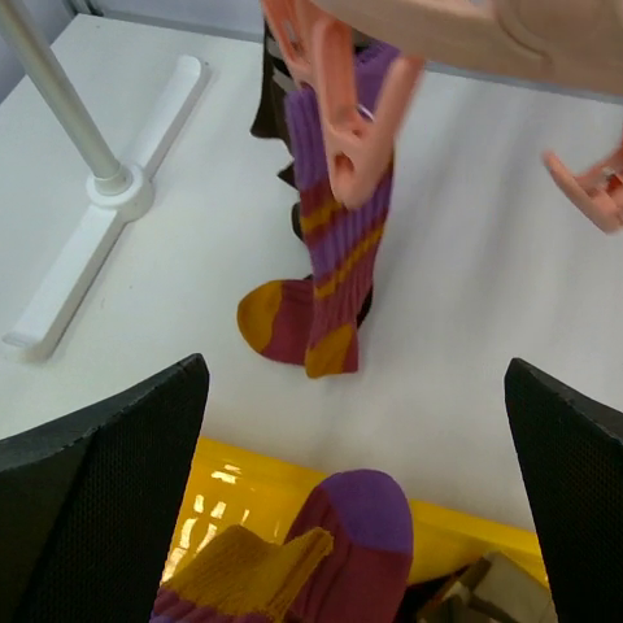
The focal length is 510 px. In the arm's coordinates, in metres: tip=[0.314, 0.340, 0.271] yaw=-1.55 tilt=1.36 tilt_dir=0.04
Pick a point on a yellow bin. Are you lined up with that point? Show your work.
Yellow bin: pixel (256, 492)
Where the gripper would land if it went straight down: (392, 496)
Error right in the image ≈ -0.101 m
Error up in the image ≈ 0.002 m
Image right, in the arm's axes = (cos(yaw), sin(yaw)) = (cos(-1.55), sin(-1.55)) = (0.021, -1.000)
Image up, in the arm's axes = (-sin(yaw), cos(yaw)) = (1.000, 0.021)
Move = error right · image right + error up · image up = -0.101 · (0.021, -1.000) + 0.002 · (1.000, 0.021) = (0.000, 0.101) m
Goal = tip + move = (0.314, 0.340) + (0.000, 0.101) = (0.314, 0.441) m
Length of the move = √(0.000² + 0.101²) = 0.101 m
Lined up (within 0.02 m)? 0.101 ≥ 0.02, so no
